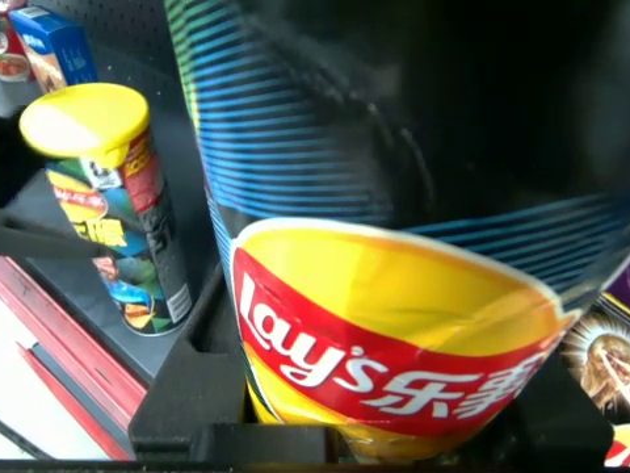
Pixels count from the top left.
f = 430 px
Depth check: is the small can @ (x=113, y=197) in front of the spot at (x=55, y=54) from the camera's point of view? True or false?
true
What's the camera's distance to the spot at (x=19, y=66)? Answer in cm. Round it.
66
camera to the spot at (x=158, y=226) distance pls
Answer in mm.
304
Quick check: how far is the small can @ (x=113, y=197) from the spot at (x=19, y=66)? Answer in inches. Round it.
22
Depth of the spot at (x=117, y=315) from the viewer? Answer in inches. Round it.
16
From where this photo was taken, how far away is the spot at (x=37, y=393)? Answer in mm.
1231
